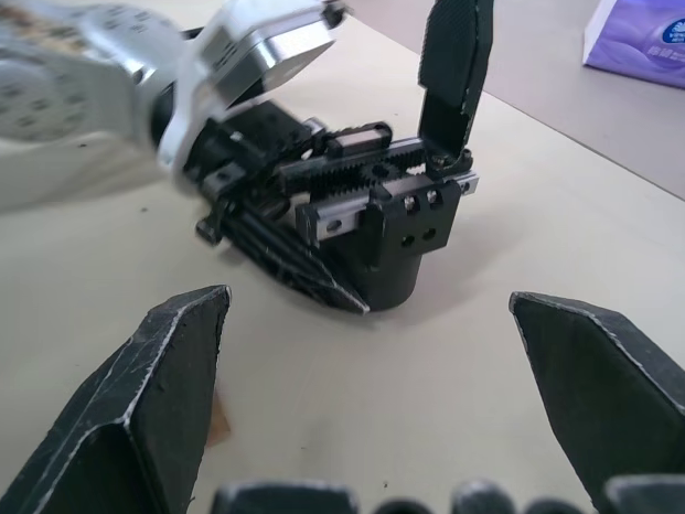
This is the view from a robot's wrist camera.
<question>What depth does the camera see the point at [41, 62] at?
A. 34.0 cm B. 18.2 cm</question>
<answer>B.</answer>
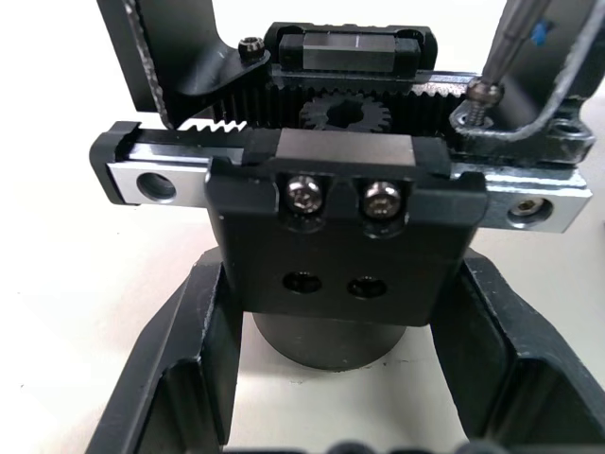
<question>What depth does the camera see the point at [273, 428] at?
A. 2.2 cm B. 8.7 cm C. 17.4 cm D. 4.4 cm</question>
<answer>B.</answer>
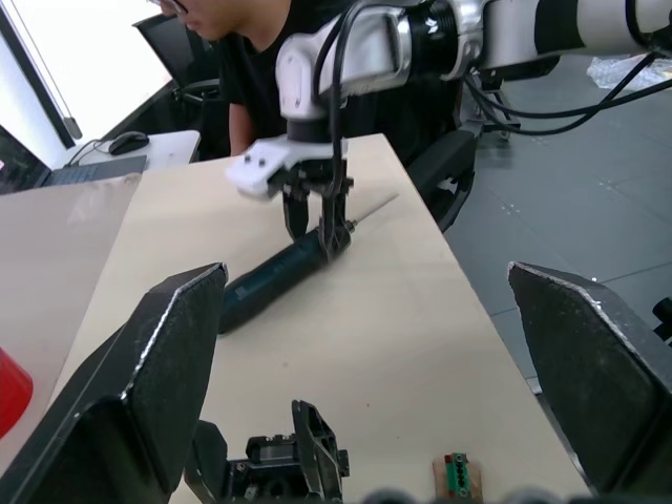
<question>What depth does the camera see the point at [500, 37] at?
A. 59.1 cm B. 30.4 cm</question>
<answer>B.</answer>
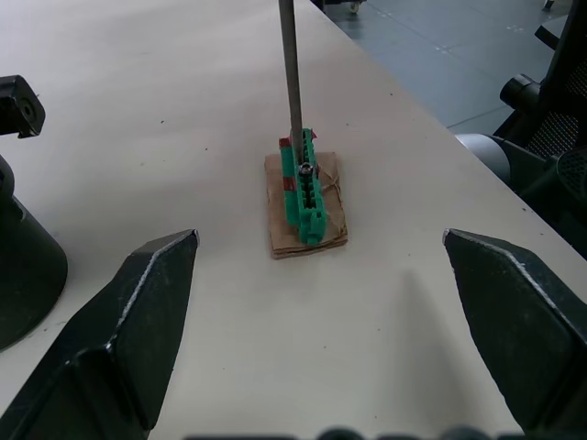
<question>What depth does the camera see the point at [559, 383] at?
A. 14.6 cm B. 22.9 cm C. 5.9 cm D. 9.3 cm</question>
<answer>C.</answer>
